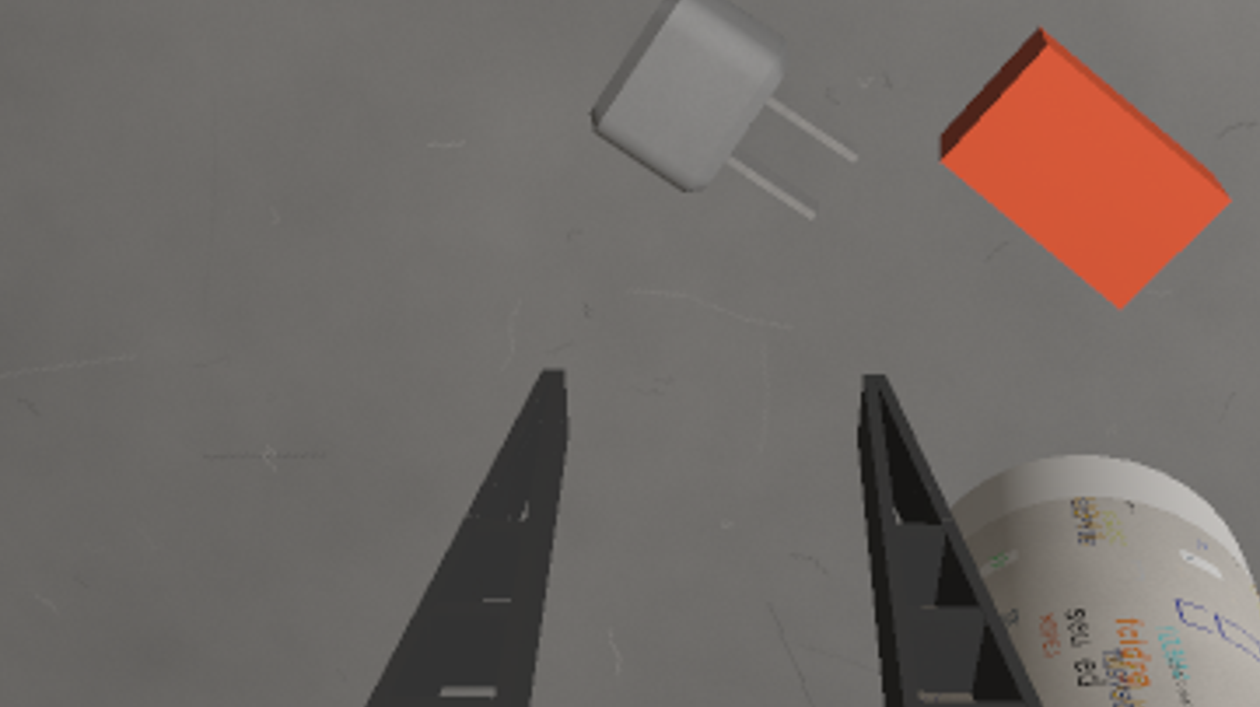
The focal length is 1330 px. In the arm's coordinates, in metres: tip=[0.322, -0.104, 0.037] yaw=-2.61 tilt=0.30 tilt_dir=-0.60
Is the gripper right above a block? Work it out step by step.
Block: at (1079, 169)
Spot straight below the gripper: (780, 186)
Error right in the image ≈ 0.051 m
Error up in the image ≈ 0.012 m
Image right, in the arm's axes = (cos(yaw), sin(yaw)) = (cos(-2.61), sin(-2.61)) = (-0.862, -0.507)
Image up, in the arm's axes = (-sin(yaw), cos(yaw)) = (0.507, -0.862)
Move = error right · image right + error up · image up = 0.051 · (-0.862, -0.507) + 0.012 · (0.507, -0.862) = (-0.038, -0.036) m
Target = tip + move = (0.322, -0.104) + (-0.038, -0.036) = (0.284, -0.140) m
Distance to move = √((-0.038)² + (-0.036)²) = 0.052 m
Lined up (within 0.02 m)? 0.052 ≥ 0.02, so no
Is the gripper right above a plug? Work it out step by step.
Plug: at (705, 96)
Spot straight below the gripper: (780, 186)
Error right in the image ≈ -0.011 m
Error up in the image ≈ 0.023 m
Image right, in the arm's axes = (cos(yaw), sin(yaw)) = (cos(-2.61), sin(-2.61)) = (-0.862, -0.507)
Image up, in the arm's axes = (-sin(yaw), cos(yaw)) = (0.507, -0.862)
Move = error right · image right + error up · image up = -0.011 · (-0.862, -0.507) + 0.023 · (0.507, -0.862) = (0.021, -0.014) m
Target = tip + move = (0.322, -0.104) + (0.021, -0.014) = (0.343, -0.118) m
Distance to move = √(0.021² + (-0.014)²) = 0.025 m
Lined up (within 0.02 m)? 0.025 ≥ 0.02, so no
